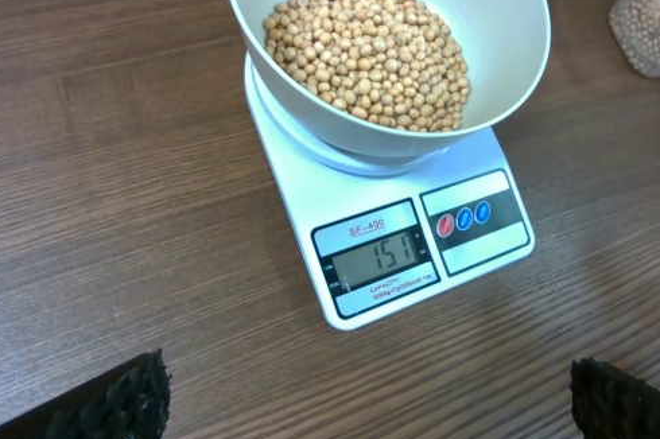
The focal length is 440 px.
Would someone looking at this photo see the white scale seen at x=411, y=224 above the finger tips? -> yes
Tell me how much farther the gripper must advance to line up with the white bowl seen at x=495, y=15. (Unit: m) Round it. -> 0.22 meters
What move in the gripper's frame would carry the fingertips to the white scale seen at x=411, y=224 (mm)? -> right: 19 millimeters; down: 46 millimeters; forward: 173 millimeters
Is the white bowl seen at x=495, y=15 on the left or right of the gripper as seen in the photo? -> right
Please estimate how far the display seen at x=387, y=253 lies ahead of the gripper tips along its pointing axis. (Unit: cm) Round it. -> 16 centimeters
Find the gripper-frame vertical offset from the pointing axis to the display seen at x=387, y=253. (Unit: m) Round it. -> down: 0.06 meters
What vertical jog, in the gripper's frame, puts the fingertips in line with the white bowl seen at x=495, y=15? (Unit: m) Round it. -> up: 0.07 meters
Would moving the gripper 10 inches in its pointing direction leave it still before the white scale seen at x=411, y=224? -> no
